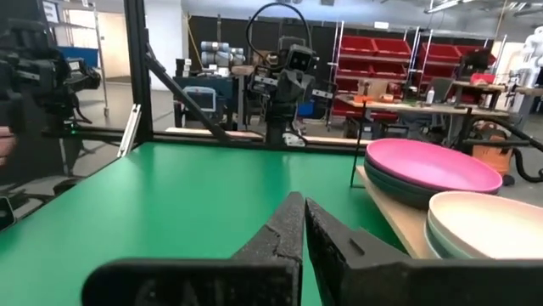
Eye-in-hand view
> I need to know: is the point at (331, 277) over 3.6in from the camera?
no
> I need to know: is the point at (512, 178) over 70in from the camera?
yes
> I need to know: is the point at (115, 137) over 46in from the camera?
no
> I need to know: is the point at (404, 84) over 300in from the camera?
no
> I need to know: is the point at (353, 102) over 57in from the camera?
yes
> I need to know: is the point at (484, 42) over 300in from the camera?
no
